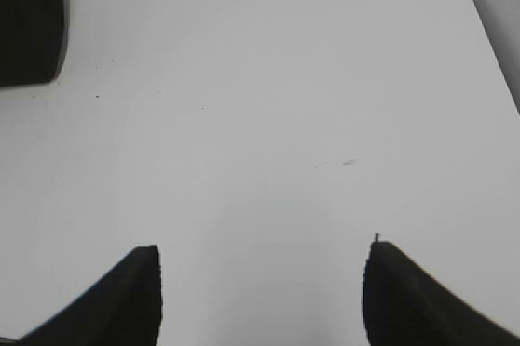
Prompt: Based on the wrist camera, what up or down move of the end effector aligns it with the bag located at <16, 33>, in cm?
Response: Up 3.2cm.

Prompt: Estimate how far the bag located at <16, 33> sits to the left or right of the gripper tips. Answer in cm.
Response: Left 19.6cm.

Prompt: How far must you still advance to be level with the bag located at <16, 33>, in cm?
Response: 29.8cm.

